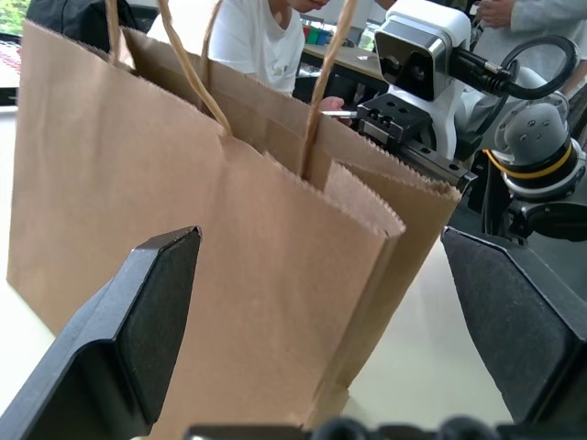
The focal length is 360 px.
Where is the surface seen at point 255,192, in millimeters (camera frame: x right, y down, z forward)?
(-14, -11, 135)

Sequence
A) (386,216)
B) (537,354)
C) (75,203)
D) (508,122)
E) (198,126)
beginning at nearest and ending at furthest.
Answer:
(537,354)
(386,216)
(198,126)
(75,203)
(508,122)

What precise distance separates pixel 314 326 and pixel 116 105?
0.136 meters

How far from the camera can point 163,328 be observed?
0.075 meters

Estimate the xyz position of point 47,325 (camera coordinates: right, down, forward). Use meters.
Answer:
(-0.162, 0.068, 0.235)

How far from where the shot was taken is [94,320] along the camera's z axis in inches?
2.43

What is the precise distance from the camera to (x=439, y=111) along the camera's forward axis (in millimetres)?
243

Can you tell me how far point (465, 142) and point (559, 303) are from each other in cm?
23.9

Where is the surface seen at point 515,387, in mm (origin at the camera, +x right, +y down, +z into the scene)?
(44, 33, 71)

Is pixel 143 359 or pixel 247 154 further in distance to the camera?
pixel 247 154

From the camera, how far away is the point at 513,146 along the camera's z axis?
29.7 cm

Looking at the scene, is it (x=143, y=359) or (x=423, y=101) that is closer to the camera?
(x=143, y=359)

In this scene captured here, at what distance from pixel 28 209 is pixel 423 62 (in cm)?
25.5

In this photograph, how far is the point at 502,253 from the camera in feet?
0.254

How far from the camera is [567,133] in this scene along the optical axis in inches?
11.50

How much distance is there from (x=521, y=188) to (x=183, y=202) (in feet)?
0.986

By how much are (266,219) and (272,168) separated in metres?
0.019

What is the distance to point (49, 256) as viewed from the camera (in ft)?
0.722

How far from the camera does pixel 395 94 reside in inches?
9.81

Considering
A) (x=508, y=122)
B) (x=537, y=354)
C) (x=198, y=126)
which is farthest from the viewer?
(x=508, y=122)

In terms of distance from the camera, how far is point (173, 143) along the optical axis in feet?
0.511

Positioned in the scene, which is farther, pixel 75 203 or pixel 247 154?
pixel 75 203

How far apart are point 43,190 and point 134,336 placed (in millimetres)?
192
